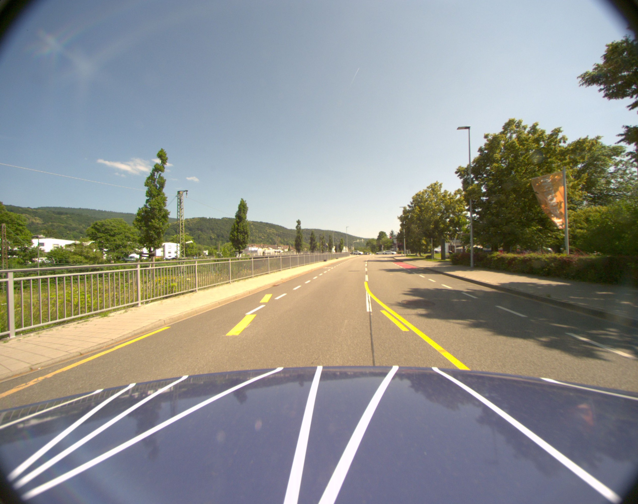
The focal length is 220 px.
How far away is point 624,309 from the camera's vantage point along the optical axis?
542 centimetres

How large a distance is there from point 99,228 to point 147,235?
9358 cm

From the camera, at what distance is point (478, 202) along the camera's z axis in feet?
48.7

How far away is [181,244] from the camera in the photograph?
27.0 metres

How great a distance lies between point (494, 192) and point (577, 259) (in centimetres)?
850

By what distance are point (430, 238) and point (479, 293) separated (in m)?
24.1

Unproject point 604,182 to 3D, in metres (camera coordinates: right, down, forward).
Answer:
(22.32, -5.61, 17.61)

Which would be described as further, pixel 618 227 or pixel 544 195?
pixel 544 195

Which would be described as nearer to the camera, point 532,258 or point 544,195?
point 532,258

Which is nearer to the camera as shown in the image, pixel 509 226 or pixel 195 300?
pixel 195 300

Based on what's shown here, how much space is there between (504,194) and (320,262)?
21.5m

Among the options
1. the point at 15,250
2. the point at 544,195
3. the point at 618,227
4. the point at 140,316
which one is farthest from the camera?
the point at 15,250

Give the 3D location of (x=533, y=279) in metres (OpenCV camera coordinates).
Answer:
(9.90, 1.15, 10.42)

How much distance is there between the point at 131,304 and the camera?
7076 mm

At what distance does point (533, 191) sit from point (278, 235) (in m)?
20.2

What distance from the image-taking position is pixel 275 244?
23.1 meters

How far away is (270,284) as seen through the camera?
11745 millimetres

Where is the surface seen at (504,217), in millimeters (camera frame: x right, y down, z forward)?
(12634, -2541, 15393)

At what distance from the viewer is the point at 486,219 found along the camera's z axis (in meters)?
15.9

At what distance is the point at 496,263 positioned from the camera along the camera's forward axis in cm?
1363

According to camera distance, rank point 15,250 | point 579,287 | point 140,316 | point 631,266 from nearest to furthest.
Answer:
point 140,316, point 631,266, point 579,287, point 15,250

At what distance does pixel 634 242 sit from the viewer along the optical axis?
811 centimetres

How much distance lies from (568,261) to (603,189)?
52.4 ft
